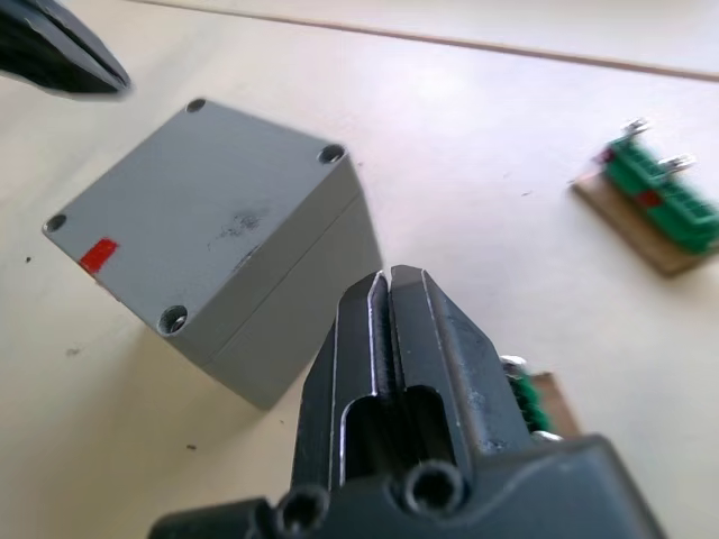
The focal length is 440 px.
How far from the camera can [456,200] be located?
0.545ft

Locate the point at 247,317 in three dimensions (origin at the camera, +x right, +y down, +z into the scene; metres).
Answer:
(-0.029, 0.013, 0.114)

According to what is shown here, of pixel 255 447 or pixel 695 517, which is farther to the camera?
pixel 255 447

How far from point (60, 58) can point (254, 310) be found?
0.121 metres

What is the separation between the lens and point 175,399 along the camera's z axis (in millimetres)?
150

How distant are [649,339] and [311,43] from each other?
0.739 ft

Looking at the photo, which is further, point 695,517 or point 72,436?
point 72,436

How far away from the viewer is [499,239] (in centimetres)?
15.3

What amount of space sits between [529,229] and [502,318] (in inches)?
1.50

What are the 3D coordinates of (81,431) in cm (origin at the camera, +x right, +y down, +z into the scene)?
(-9.7, 5.8, 15.0)

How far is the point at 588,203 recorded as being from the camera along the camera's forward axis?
6.29 inches

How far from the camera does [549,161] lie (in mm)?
172

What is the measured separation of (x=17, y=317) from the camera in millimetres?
185

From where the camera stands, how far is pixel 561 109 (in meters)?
0.187

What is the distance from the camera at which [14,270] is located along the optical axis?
201mm

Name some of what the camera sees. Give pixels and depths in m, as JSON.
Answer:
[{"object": "grey lid", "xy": [215, 202], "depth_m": 0.117}]

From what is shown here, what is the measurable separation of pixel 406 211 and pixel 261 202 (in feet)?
0.234
